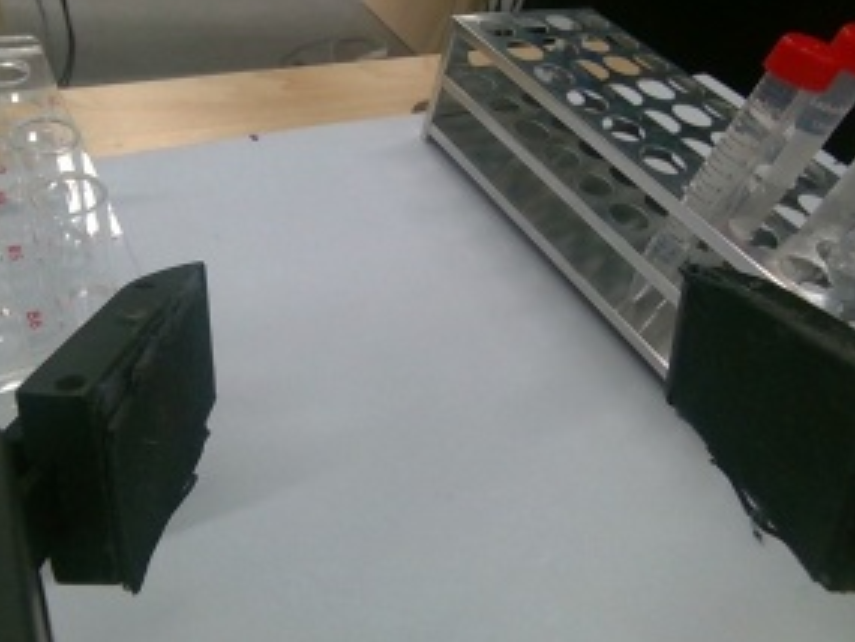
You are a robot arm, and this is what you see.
open gripper how much for the red cap seen at (802, 61)? Roughly is fine.
2 cm
depth from camera for the red cap seen at (802, 61)
Roughly is fine.
21 cm
